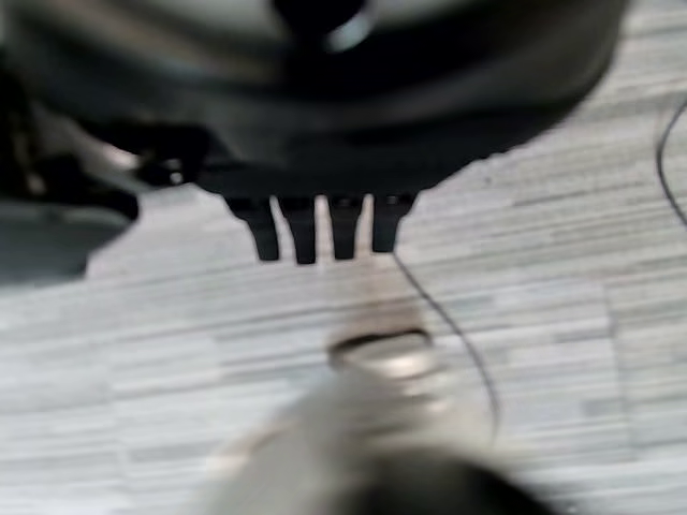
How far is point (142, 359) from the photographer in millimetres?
679

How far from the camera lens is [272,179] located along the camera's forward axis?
73 mm

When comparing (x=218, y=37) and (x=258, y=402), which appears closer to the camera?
(x=218, y=37)

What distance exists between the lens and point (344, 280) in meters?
0.611

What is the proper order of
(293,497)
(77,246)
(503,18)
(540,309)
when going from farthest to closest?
(540,309) > (293,497) > (77,246) > (503,18)

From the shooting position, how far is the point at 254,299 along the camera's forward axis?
63.2cm

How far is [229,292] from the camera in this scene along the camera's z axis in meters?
0.636

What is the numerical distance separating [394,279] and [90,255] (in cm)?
54.8

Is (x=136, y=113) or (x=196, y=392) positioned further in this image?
(x=196, y=392)

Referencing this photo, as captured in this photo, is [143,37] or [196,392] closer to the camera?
[143,37]

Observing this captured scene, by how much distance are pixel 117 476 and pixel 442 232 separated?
2.891 feet

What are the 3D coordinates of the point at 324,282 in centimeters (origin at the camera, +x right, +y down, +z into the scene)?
(-3.4, 2.7, 61.4)

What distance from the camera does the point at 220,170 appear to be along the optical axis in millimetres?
68

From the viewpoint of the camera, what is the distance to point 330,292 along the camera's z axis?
0.617 metres

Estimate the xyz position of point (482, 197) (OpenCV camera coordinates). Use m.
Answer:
(0.248, -0.125, 0.575)

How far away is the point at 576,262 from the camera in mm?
580

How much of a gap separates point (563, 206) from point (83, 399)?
1044 millimetres

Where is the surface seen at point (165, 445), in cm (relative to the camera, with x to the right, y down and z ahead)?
(-38.1, 38.3, 70.0)

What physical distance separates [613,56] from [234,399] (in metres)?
0.732

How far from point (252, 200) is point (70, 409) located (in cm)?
90.9

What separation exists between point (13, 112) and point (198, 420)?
76.5 centimetres

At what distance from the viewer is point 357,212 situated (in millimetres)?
123

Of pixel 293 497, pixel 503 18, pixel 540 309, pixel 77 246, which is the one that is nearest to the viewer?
pixel 503 18
